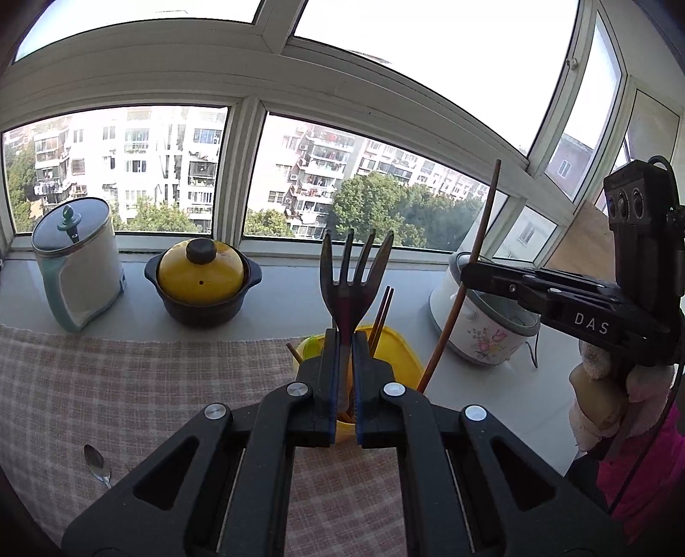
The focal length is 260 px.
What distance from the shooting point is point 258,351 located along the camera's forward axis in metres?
0.393

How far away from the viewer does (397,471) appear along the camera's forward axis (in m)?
0.297

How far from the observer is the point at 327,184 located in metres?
0.559

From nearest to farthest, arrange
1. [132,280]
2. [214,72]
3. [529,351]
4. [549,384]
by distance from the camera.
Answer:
[214,72] → [132,280] → [549,384] → [529,351]

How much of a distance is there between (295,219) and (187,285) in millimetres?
317

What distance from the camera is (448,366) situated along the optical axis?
503 mm

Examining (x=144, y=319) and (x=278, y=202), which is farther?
(x=278, y=202)

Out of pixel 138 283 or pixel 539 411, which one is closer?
pixel 138 283

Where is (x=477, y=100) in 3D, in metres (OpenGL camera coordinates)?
(0.357, 0.456, -0.528)

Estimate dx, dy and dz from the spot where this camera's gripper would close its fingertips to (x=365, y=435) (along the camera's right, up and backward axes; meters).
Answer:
(0.007, -0.013, 0.065)

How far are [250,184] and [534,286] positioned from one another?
509 mm

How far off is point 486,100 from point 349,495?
900mm

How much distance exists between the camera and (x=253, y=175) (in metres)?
0.483

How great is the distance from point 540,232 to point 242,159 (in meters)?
1.402

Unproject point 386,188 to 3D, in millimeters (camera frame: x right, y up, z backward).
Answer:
(105, 202, -622)

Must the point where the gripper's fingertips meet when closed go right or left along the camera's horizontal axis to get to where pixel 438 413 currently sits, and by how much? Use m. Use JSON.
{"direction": "right", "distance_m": 0.030}

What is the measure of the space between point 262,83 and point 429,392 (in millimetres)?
597

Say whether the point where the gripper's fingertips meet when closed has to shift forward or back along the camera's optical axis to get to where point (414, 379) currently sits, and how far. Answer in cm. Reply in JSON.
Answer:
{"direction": "forward", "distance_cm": 16.4}

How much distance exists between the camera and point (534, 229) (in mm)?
1063

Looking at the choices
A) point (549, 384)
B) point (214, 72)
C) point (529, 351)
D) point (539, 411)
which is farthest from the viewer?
point (529, 351)

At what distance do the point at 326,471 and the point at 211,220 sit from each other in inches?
20.17

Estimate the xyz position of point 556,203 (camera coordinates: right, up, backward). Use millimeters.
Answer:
(958, 303, -874)

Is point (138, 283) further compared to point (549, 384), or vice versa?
point (549, 384)

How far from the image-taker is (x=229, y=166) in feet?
1.384

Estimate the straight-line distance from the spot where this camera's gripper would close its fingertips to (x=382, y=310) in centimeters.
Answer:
20.3

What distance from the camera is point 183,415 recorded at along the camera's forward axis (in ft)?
0.872

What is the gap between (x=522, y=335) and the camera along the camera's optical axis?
1.391ft
